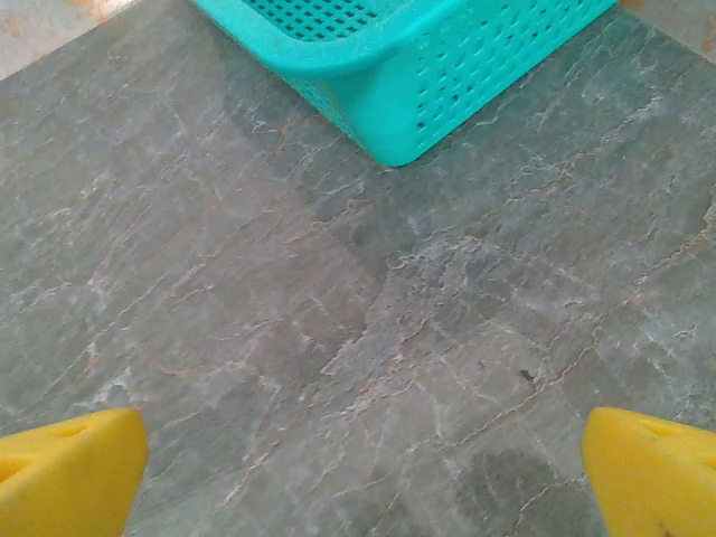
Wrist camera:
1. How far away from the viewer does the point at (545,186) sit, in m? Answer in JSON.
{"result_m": 0.214}
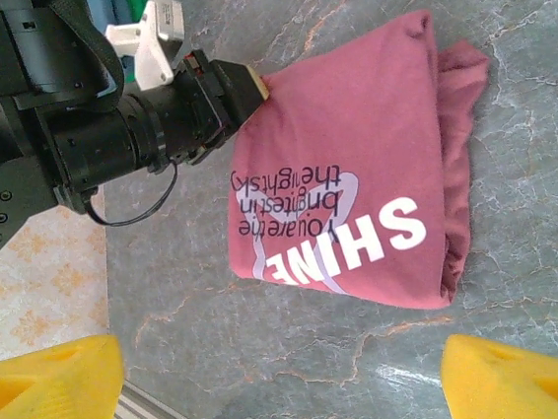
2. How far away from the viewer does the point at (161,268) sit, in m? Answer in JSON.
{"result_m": 0.534}
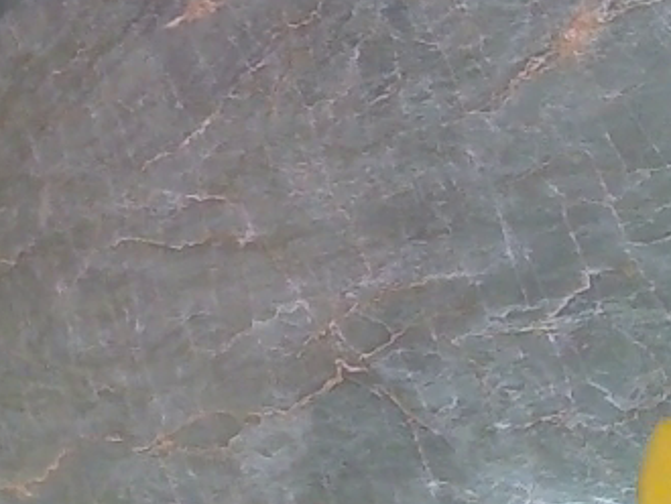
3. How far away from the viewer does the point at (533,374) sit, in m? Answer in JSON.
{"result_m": 0.270}
